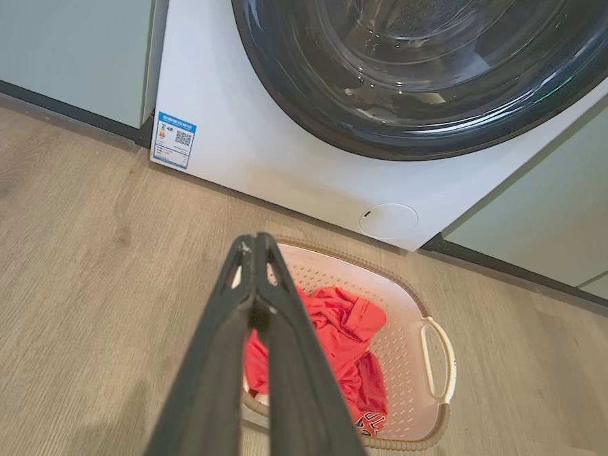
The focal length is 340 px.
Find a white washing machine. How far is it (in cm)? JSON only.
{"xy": [369, 83], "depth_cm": 47.4}
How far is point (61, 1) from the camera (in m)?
0.47
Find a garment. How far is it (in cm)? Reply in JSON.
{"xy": [348, 319], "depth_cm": 50.1}
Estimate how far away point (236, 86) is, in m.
0.51
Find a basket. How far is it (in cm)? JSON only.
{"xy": [415, 428], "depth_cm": 39.9}
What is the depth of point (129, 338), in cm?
47.0
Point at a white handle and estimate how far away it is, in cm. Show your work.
Location: (445, 396)
Opposite edges: (432, 318), (446, 403)
Size in pixels = sqrt((446 - 432)^2 + (403 - 318)^2) = 86 px
Physical size: about 10.5 cm
Distance = focal length * physical size / size in pixels = 340 * 10.5 / 86 = 41.5 cm
